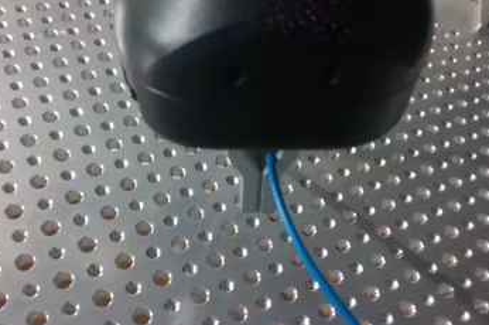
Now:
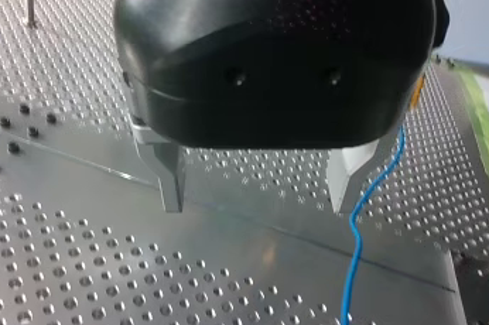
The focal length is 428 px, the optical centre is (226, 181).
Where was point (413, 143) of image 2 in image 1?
out of view
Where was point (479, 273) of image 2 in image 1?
out of view
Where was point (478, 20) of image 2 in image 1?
out of view
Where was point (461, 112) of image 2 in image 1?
out of view
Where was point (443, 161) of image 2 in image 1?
out of view
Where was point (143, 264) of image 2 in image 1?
out of view
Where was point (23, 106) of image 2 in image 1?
out of view
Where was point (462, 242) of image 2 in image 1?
out of view
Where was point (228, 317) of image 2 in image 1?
out of view
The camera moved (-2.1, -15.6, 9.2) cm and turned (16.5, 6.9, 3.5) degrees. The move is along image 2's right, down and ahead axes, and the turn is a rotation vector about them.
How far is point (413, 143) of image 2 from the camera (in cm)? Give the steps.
Match in image 1: out of view, so can't triangulate
Estimated depth ≈ 58.6 cm
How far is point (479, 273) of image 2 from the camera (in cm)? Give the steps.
Match in image 1: out of view, so can't triangulate
Estimated depth ≈ 40.1 cm
